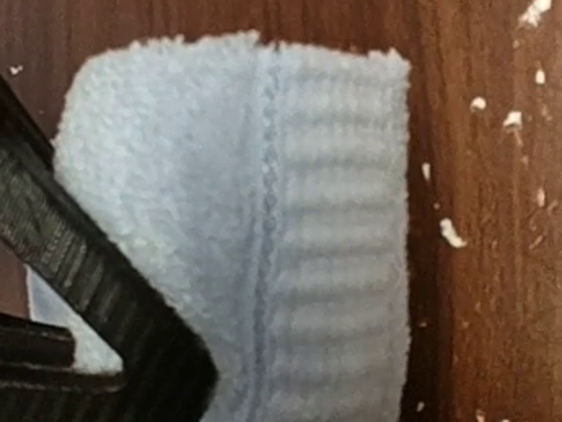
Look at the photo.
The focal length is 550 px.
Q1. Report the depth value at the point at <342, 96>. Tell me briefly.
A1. The point at <342, 96> has a depth from the camera of 8.2 centimetres.

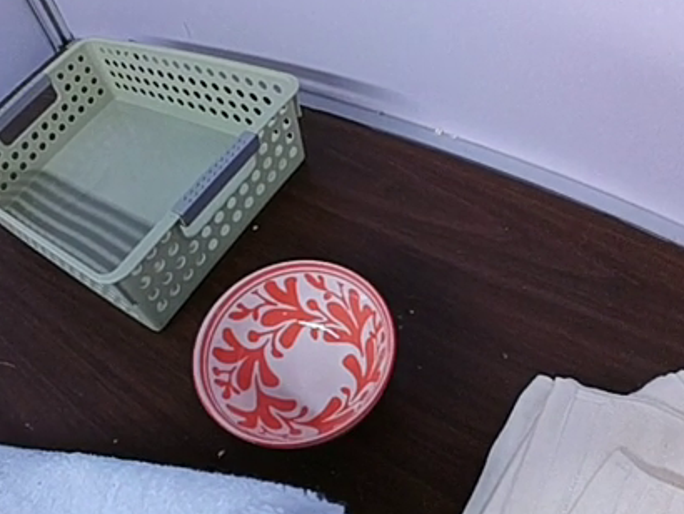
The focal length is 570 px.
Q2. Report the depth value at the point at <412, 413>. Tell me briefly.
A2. The point at <412, 413> has a depth from the camera of 33.0 centimetres.

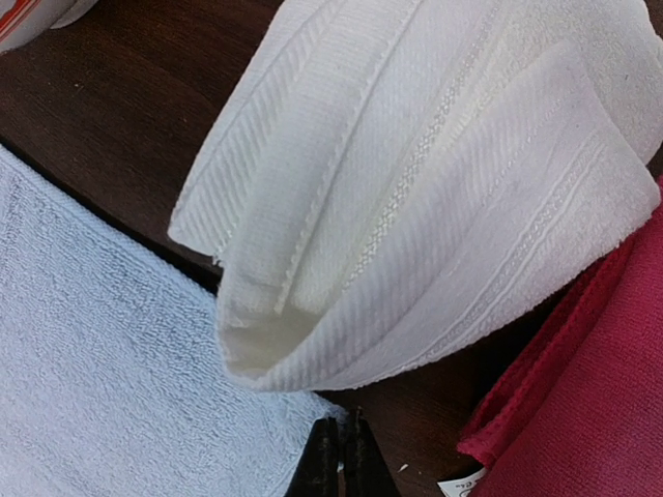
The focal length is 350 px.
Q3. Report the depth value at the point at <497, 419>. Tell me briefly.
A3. The point at <497, 419> has a depth from the camera of 9.8 centimetres.

